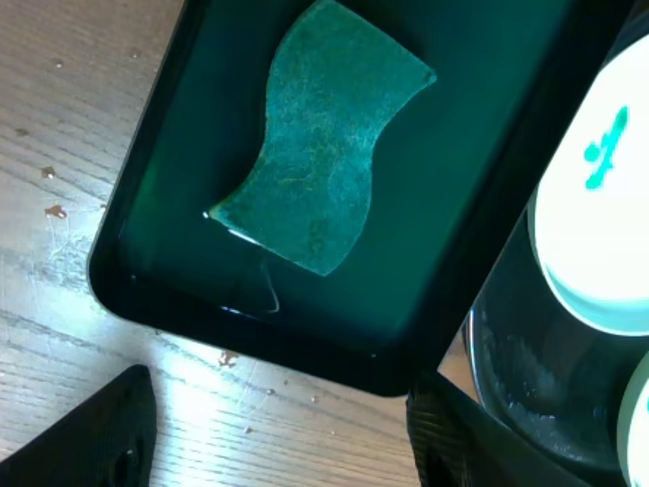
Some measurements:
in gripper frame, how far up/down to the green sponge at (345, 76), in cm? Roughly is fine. Up by 4 centimetres
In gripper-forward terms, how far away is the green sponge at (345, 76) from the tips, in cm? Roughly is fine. ~16 centimetres
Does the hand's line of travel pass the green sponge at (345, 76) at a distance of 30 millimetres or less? No
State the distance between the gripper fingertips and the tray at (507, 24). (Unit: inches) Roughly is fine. ~9 inches
